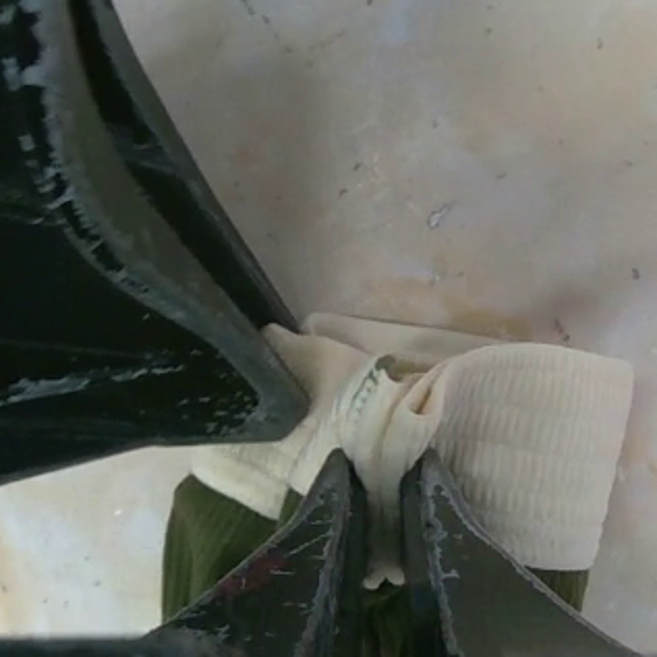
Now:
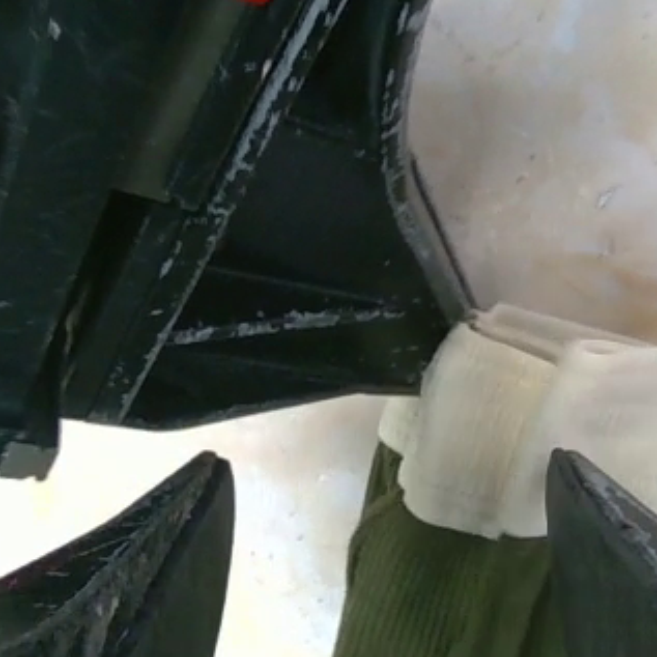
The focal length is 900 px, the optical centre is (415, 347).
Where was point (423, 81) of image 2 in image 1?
[232, 76]
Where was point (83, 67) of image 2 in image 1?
moved
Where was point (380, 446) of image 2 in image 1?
[190, 486]
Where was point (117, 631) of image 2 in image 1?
on the gripper
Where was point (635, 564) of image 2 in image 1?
on the gripper
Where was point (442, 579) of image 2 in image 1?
hidden
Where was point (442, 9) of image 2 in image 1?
out of view
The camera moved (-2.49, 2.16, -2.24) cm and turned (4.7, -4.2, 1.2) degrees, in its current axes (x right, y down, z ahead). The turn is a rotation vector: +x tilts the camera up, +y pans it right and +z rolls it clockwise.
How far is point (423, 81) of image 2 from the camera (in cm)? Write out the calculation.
Same point in image 1: (232, 76)
Lens distortion: small
Corrected for the turn = (232, 76) rotated by (-4.7, 4.2, -1.2) degrees = (298, 161)
Disparity in x = 298 - 423 = -125 px
Pixels from centre = 298 - 415 = -117 px
Depth = (focal length * move right - pixels from centre * move ahead) / disparity = (900 * (-2.49) - (-117) * (-2.24)) / (-125) = (-2241 - 262.08) / (-125) = -2503.08 / (-125) = 20.0 cm
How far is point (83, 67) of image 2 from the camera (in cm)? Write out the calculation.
Same point in image 1: it moved, so can't triangulate
Depth by eye ≈ 8.6 cm
